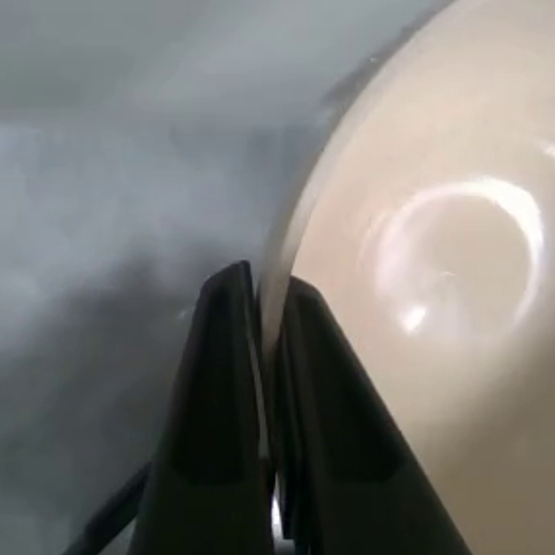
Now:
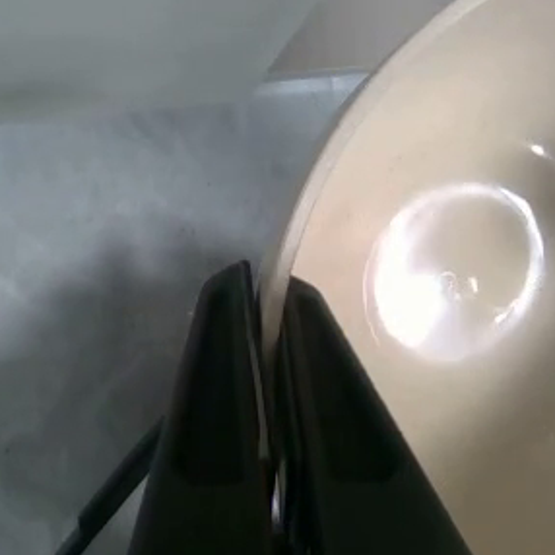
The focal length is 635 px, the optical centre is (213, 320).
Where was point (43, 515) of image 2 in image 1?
[38, 511]
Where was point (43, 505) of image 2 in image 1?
[41, 505]
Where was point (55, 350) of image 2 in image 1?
[68, 352]
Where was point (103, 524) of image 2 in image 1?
[112, 537]
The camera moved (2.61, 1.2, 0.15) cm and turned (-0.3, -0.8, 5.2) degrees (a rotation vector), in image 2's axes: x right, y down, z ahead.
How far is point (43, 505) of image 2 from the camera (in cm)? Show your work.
Same point in image 1: (41, 505)
Lens distortion: small
With the camera's turn undone = (41, 505) rotated by (0.3, 0.8, -5.2) degrees = (68, 515)
Shift in x = 68 - 43 = 25 px
Pixels from centre = 68 - 213 = -145 px
Depth = (focal length * move right - pixels from centre * move ahead) / shift = (635 * 2.61 - (-145) * 0.15) / 25 = (1657.35 - (-21.75)) / 25 = 1679.1 / 25 = 67.2 cm
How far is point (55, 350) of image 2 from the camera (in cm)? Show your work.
Same point in image 1: (68, 352)
Lens distortion: small
With the camera's turn undone = (68, 352) rotated by (0.3, 0.8, -5.2) degrees = (81, 361)
Shift in x = 81 - 55 = 26 px
Pixels from centre = 81 - 213 = -132 px
Depth = (focal length * move right - pixels from centre * move ahead) / shift = (635 * 2.61 - (-132) * 0.15) / 26 = (1657.35 - (-19.8)) / 26 = 1677.15 / 26 = 64.5 cm
